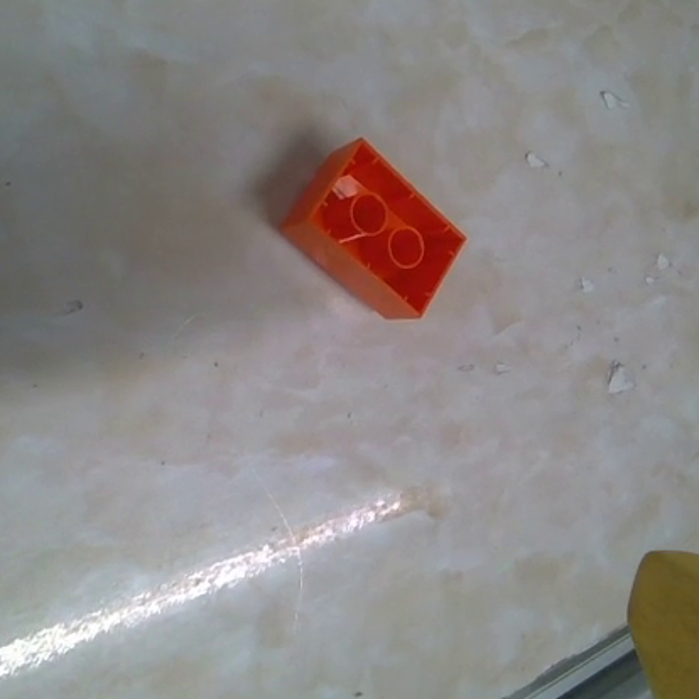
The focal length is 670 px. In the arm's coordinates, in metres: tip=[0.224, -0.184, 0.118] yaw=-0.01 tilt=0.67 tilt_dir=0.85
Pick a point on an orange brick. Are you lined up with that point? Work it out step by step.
Orange brick: at (375, 227)
Spot straight below the gripper: (128, 469)
Error right in the picture ≈ 0.066 m
Error up in the picture ≈ 0.072 m
Picture right, in the arm's axes = (cos(yaw), sin(yaw)) = (cos(-0.01), sin(-0.01)) = (1.000, -0.010)
Picture up, in the arm's axes = (-sin(yaw), cos(yaw)) = (0.010, 1.000)
Move = error right × picture right + error up × picture up = 0.066 × (1.000, -0.010) + 0.072 × (0.010, 1.000) = (0.067, 0.071) m
New position = tip + move = (0.224, -0.184) + (0.067, 0.071) = (0.291, -0.113) m
Length of the move = √(0.067² + 0.071²) = 0.098 m
Lined up (within 0.02 m)? 0.098 ≥ 0.02, so no
